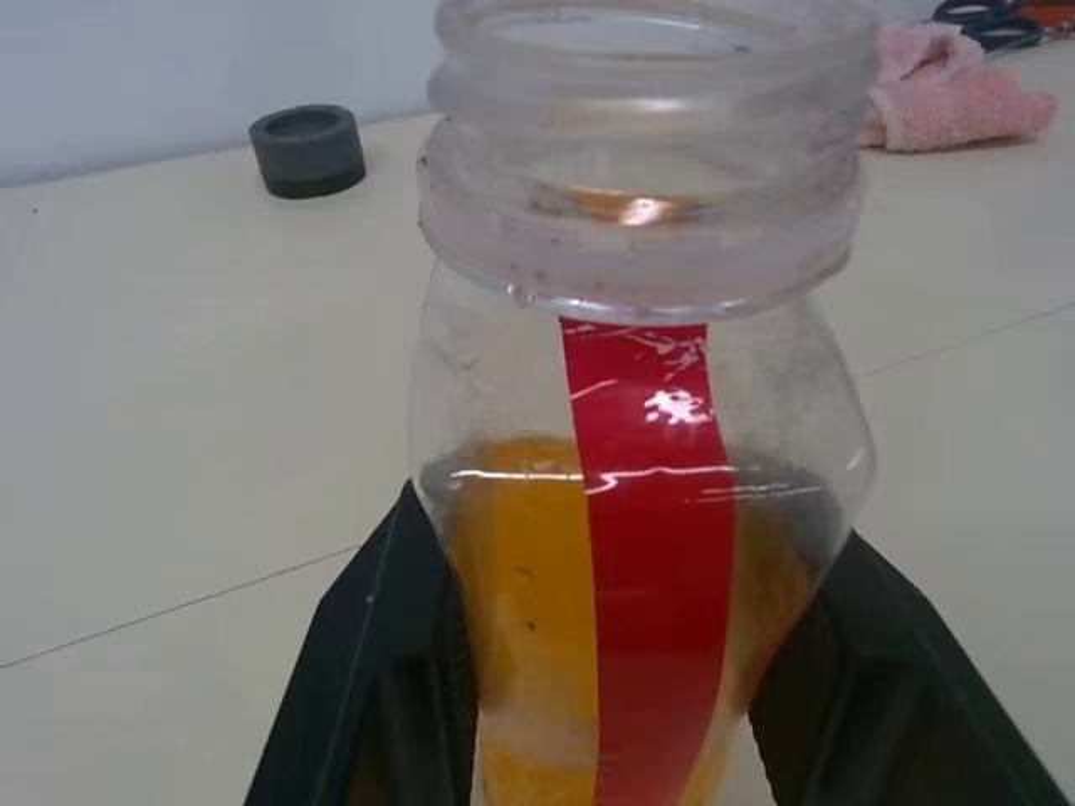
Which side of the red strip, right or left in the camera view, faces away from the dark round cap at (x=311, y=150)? right
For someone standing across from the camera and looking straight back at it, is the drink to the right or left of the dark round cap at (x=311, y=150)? left
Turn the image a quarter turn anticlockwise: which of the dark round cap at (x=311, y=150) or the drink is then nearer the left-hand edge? the dark round cap
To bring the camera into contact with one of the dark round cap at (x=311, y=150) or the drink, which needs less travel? the drink
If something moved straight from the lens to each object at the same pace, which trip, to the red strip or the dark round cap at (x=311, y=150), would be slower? the dark round cap
